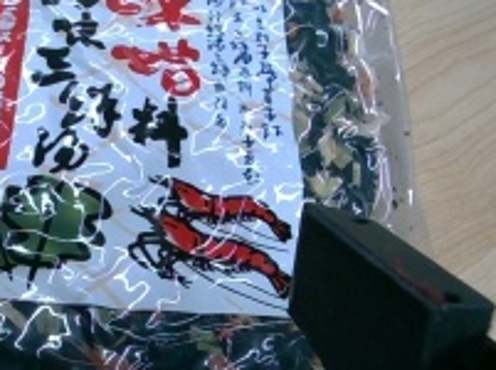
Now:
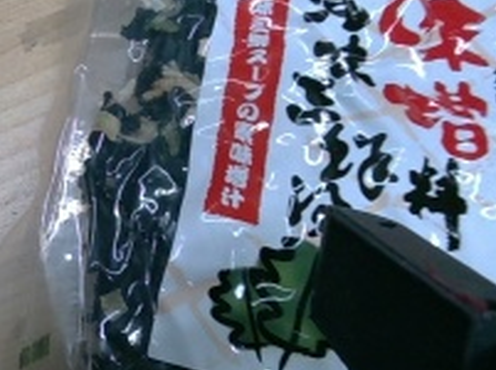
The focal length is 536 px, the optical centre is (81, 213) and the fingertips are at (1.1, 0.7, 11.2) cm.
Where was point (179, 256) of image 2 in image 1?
out of view
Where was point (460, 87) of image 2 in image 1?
[179, 43]
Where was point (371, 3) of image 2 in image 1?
out of view
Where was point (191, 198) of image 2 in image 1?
out of view
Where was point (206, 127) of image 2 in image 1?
out of view
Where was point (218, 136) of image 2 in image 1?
out of view
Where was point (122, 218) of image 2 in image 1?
out of view
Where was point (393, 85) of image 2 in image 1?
[121, 46]
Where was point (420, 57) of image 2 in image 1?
[143, 23]
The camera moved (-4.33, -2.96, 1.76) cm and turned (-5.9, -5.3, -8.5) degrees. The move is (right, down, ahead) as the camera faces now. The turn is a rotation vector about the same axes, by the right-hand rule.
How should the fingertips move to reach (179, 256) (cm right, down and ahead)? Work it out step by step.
Match in image 1: out of view, so can't triangulate
Estimated depth ≈ 12.1 cm
Right of the camera = (x - centre x) · depth / focal length = (179 - 81) · 12.1 / 536 = 2.2 cm
Down from the camera = (y - centre y) · depth / focal length = (256 - 213) · 12.1 / 536 = 1.0 cm
From the fingertips = (right, down, depth) - fingertips = (2.2, 1.0, 12.1) - (1.1, 0.7, 11.2) = (1.1, 0.3, 0.9) cm
If I closed now, would that point be between the fingertips? maybe
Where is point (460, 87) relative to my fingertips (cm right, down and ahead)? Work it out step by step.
Match in image 1: (179, 43)
Lens distortion: small
Without the rotation = (179, 43) rotated by (5.9, 5.3, 8.5) degrees = (266, -3)
Parallax in x = 266 - 460 = -194 px
Pixels from centre = 266 - 81 = 185 px
Depth = (focal length · move right - pixels from centre · move ahead) / parallax = (536 · (-4.33) - 185 · 1.76) / (-194) = (-2320.88 - 325.6) / (-194) = -2646.48 / (-194) = 13.6 cm
Right of the camera = (x - centre x) · depth / focal length = (460 - 81) · 13.6 / 536 = 9.6 cm
Down from the camera = (y - centre y) · depth / focal length = (87 - 213) · 13.6 / 536 = -3.2 cm
From the fingertips = (right, down, depth) - fingertips = (9.6, -3.2, 13.6) - (1.1, 0.7, 11.2) = (8.5, -3.9, 2.4) cm
If I closed now, would that point be between the fingertips? no
